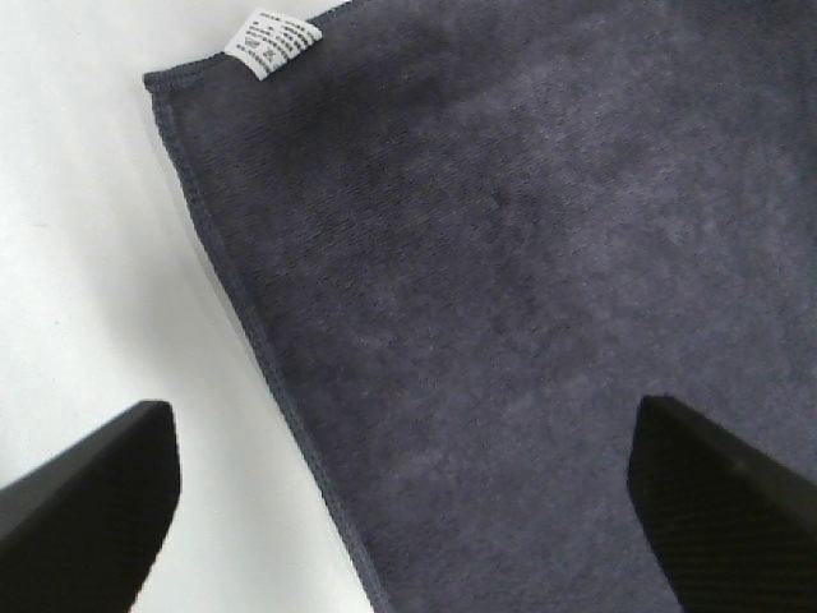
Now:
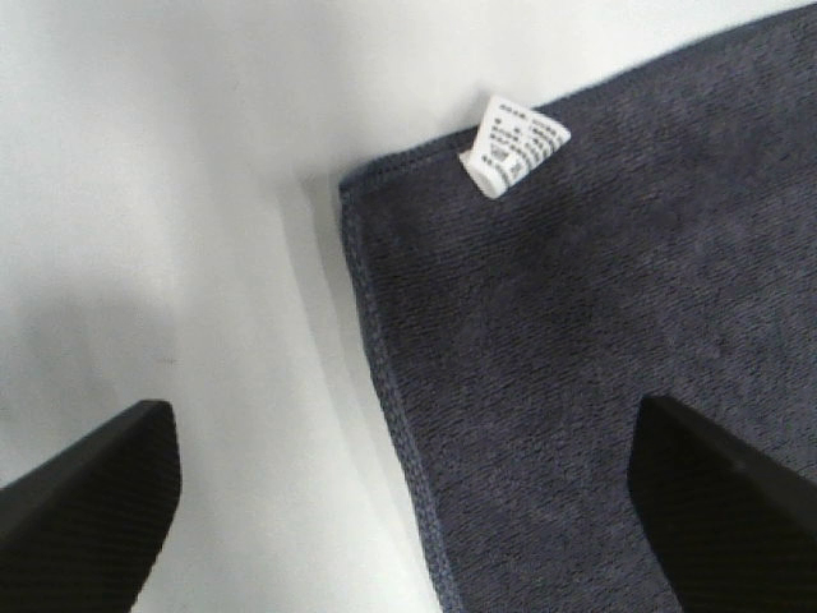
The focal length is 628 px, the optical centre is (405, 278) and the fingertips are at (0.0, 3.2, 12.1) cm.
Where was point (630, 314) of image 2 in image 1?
[412, 175]
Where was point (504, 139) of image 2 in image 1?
[258, 34]
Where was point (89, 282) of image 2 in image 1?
out of view
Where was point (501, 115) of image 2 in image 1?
[259, 19]
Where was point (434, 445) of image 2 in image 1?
[259, 283]
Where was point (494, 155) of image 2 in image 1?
[247, 44]
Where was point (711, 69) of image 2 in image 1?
out of view
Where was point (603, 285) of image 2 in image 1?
[384, 153]
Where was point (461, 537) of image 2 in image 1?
[293, 357]
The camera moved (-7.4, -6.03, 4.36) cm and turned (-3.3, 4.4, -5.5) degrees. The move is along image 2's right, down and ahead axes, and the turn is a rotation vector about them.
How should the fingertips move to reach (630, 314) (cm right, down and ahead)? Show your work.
Same point in image 1: (412, 175)
Lens distortion: small
Corrected for the turn = (412, 175) rotated by (3.3, -4.4, 5.5) degrees = (375, 136)
Parallax in x = 375 - 630 = -255 px
Pixels from centre = 375 - 405 = -30 px
Depth = (focal length × move right - pixels from centre × move ahead) / parallax = (628 × (-7.4) - (-30) × 4.36) / (-255) = (-4647.2 - (-130.8)) / (-255) = -4516.4 / (-255) = 17.7 cm
Right of the camera = (x - centre x) × depth / focal length = (630 - 405) × 17.7 / 628 = 6.3 cm
Down from the camera = (y - centre y) × depth / focal length = (314 - 278) × 17.7 / 628 = 1.0 cm
Offset = (right, down, depth) - fingertips = (6.3, 1.0, 17.7) - (0.0, 3.2, 12.1) = (6.3, -2.2, 5.6) cm
Between the fingers? no
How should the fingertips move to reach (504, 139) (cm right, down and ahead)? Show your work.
Same point in image 1: (258, 34)
Lens distortion: small
Corrected for the turn = (258, 34) rotated by (3.3, -4.4, 5.5) degrees = (229, -30)
Parallax in x = 229 - 504 = -275 px
Pixels from centre = 229 - 405 = -176 px
Depth = (focal length × move right - pixels from centre × move ahead) / parallax = (628 × (-7.4) - (-176) × 4.36) / (-275) = (-4647.2 - (-767.36)) / (-275) = -3879.84 / (-275) = 14.1 cm
Right of the camera = (x - centre x) × depth / focal length = (504 - 405) × 14.1 / 628 = 2.2 cm
Down from the camera = (y - centre y) × depth / focal length = (139 - 278) × 14.1 / 628 = -3.1 cm
Offset = (right, down, depth) - fingertips = (2.2, -3.1, 14.1) - (0.0, 3.2, 12.1) = (2.2, -6.3, 2.0) cm
Between the fingers? no
